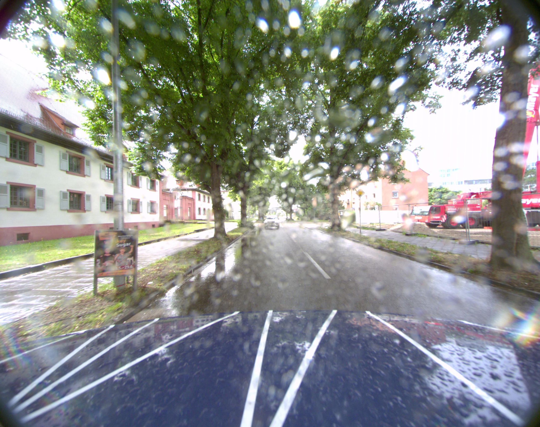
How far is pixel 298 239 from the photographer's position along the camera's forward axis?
12.5 meters

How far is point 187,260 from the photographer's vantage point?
22.2ft

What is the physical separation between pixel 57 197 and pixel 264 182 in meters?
28.6

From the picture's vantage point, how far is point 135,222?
2123cm

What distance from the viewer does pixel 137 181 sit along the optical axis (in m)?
21.8

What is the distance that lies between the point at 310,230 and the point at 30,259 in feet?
58.4

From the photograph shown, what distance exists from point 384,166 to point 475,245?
8.40m

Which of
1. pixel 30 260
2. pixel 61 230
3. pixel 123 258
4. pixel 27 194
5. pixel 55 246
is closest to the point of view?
pixel 123 258

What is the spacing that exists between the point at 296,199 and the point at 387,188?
20097mm

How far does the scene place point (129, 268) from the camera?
3.61 meters

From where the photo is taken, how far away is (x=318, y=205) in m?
45.4

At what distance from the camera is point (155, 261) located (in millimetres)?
6779

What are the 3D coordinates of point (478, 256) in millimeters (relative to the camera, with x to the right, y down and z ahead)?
(7445, 1467, 6817)

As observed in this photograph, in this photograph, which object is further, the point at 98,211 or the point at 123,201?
the point at 123,201

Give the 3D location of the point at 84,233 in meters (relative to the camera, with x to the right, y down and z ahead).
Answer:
(-15.16, 1.48, 15.43)

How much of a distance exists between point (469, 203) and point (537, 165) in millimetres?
22945

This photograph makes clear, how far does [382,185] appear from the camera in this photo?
37.8m

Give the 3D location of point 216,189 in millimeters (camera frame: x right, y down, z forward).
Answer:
(-3088, -1477, 10672)

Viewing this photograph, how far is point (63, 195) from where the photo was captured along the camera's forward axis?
13.9 meters

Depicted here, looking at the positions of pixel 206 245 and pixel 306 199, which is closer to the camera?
pixel 206 245

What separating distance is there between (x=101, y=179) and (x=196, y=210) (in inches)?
846

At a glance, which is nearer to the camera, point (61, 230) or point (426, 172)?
point (61, 230)

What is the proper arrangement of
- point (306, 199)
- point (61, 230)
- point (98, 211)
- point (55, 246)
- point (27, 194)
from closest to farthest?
point (55, 246) < point (27, 194) < point (61, 230) < point (98, 211) < point (306, 199)
